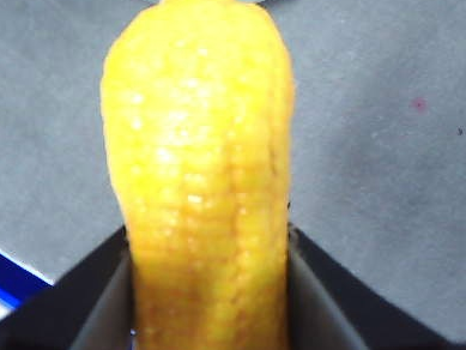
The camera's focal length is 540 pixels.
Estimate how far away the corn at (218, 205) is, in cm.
10.7
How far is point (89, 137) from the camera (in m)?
0.398
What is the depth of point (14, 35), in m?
0.413
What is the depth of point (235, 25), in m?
0.104
